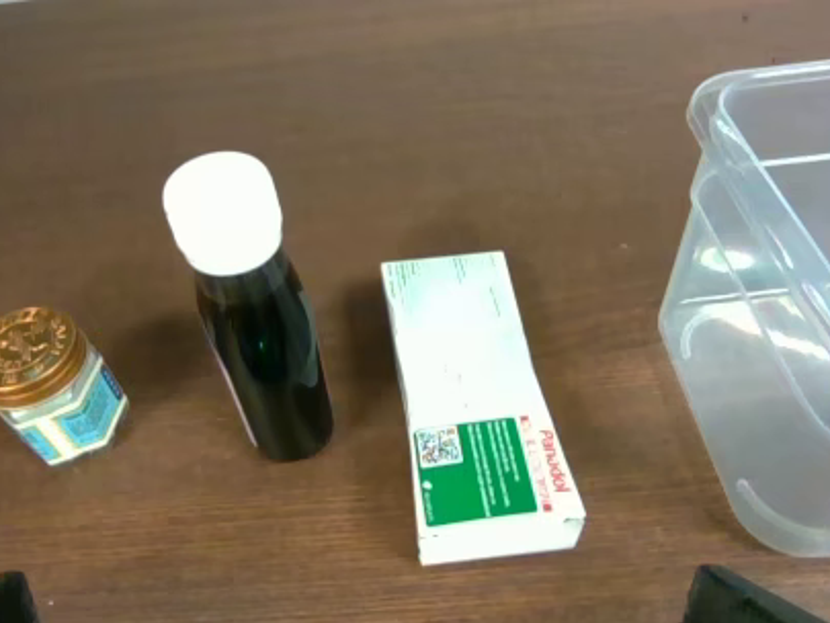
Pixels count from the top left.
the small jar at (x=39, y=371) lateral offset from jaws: left by 111 mm
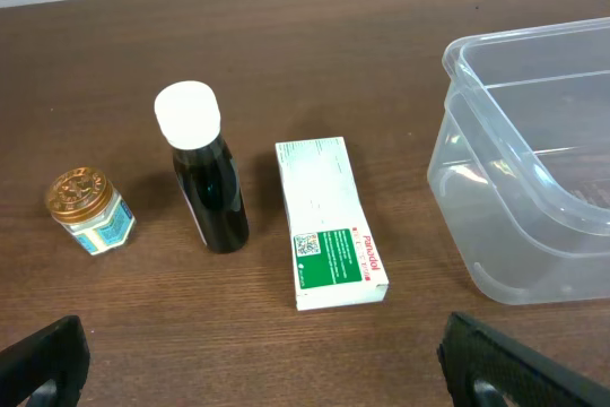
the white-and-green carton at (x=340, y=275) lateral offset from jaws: right by 40 mm
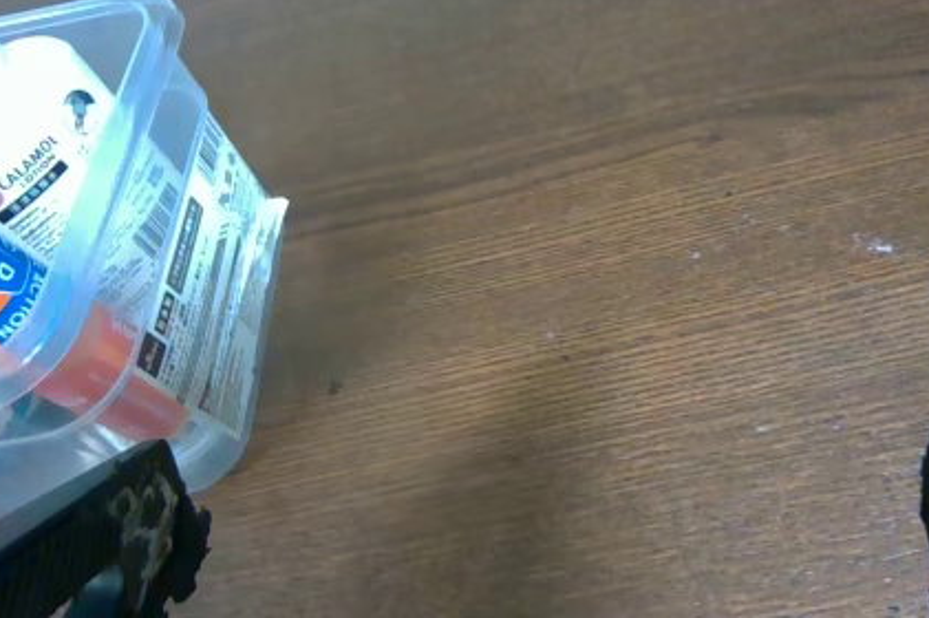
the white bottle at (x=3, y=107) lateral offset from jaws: left by 145 mm
